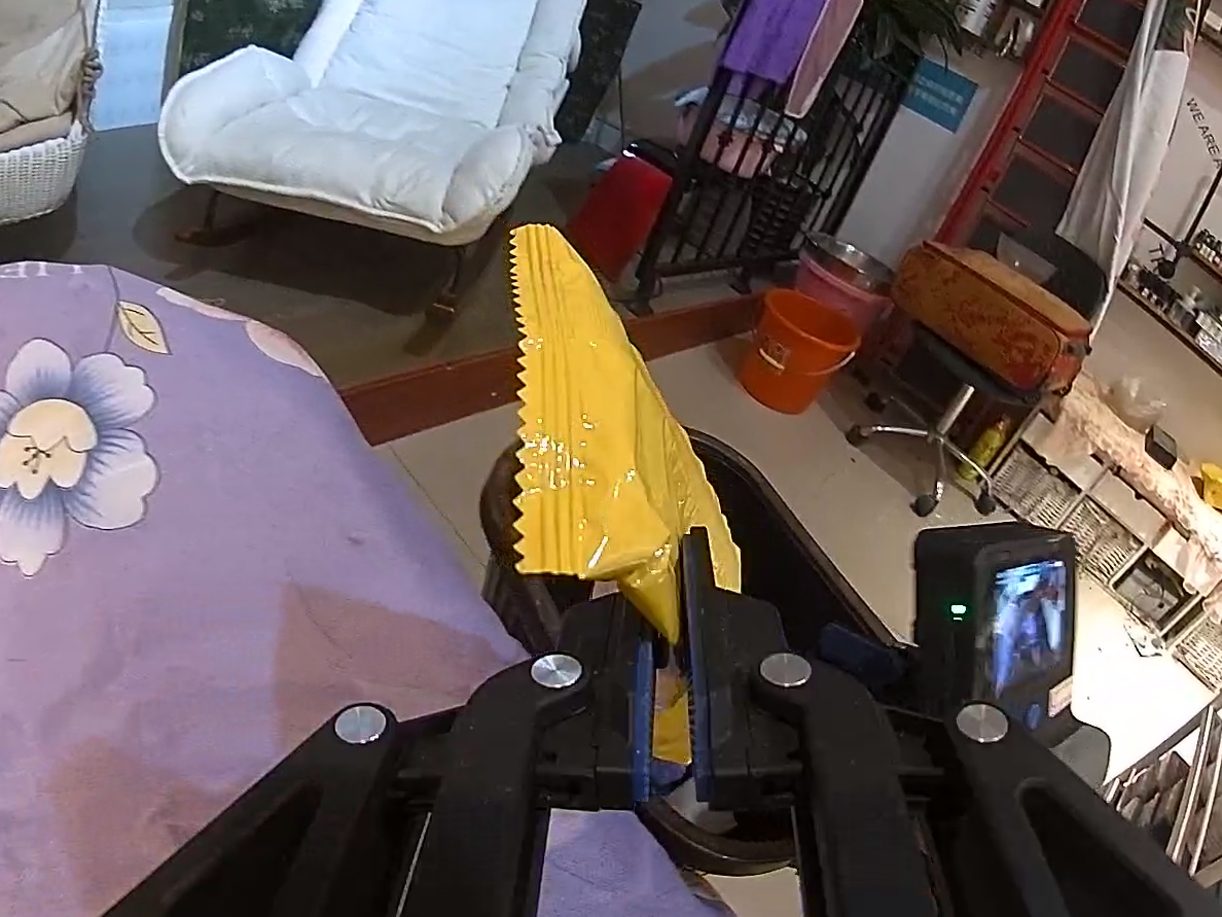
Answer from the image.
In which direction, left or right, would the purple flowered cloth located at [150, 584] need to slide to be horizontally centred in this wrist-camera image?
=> right
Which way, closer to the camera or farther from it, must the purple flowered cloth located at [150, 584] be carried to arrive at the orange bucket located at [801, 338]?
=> farther
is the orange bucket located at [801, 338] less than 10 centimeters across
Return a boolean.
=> false
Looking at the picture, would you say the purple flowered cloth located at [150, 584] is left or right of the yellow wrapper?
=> left
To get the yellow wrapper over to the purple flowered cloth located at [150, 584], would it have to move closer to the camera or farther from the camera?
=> farther
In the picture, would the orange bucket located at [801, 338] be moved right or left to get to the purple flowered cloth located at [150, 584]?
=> left
